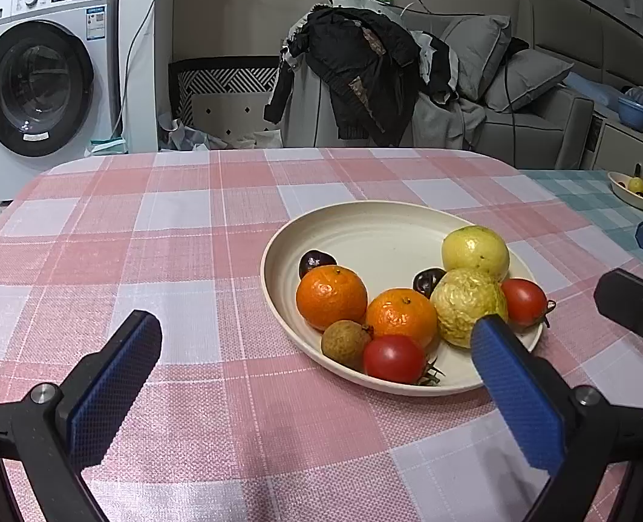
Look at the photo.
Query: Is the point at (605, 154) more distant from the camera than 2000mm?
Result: no
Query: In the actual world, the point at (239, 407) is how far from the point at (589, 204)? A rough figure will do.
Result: approx. 837mm
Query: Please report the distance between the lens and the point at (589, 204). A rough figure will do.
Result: approx. 677mm
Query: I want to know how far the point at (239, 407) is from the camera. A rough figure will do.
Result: approx. 183mm
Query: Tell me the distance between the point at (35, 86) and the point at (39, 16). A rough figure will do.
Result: approx. 291mm
